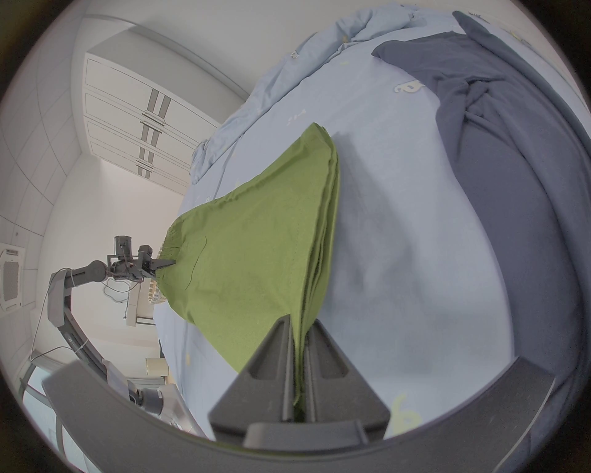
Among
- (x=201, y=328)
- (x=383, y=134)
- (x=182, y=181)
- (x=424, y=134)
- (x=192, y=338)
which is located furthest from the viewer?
(x=182, y=181)

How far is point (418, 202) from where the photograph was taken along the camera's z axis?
0.347 ft

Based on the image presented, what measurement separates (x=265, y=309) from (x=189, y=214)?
1.109ft

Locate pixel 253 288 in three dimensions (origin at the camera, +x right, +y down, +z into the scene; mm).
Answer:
(-48, 59, 174)

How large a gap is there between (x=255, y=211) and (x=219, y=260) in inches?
3.99

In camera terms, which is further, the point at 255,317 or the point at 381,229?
the point at 255,317

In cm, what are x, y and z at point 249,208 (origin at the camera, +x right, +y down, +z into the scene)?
(-7.0, -4.3, 23.9)

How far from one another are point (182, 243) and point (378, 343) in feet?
1.550

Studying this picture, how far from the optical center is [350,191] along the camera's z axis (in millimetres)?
152

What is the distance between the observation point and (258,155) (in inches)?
13.26

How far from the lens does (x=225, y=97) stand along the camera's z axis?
1.058m

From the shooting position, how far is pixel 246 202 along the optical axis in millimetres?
254

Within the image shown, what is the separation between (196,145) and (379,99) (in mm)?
1633

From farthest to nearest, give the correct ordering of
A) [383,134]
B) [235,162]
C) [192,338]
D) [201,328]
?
[235,162] → [192,338] → [201,328] → [383,134]

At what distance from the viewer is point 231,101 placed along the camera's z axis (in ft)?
3.614

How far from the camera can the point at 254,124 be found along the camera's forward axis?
19.33 inches

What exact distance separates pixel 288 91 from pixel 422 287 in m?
0.608

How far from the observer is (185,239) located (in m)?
0.375

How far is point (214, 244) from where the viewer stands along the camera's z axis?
0.273m

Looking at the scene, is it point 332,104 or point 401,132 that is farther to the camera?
point 332,104

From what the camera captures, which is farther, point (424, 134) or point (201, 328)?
point (201, 328)

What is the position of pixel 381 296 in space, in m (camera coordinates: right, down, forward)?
(0.064, 0.044, 0.105)

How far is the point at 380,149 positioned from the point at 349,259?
0.390ft
